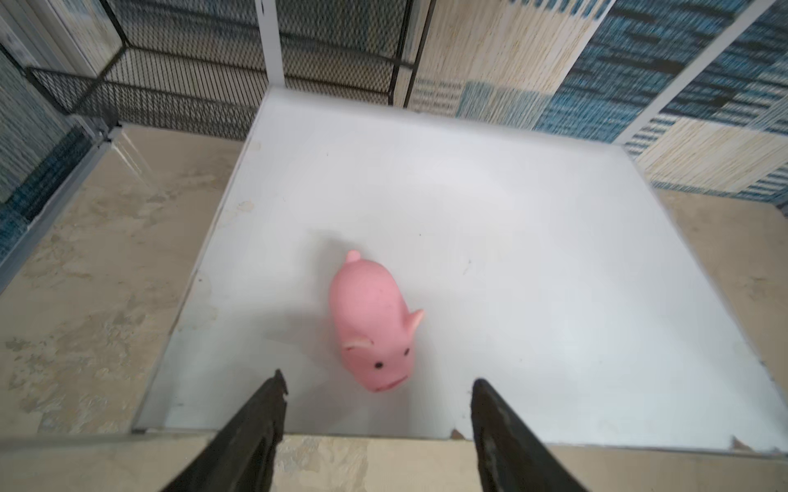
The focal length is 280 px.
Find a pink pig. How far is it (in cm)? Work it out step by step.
Position in the image: (376, 323)
Edge pixels: (332, 281), (412, 370)
Span in the image = sqrt((412 - 332)^2 + (370 - 281)^2) = 120 px
Physical span: about 4.4 cm
Depth = focal length * physical span / span in the image = 280 * 4.4 / 120 = 10.3 cm
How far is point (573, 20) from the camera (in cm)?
32.1
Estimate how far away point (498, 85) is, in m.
0.381
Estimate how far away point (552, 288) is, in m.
0.148
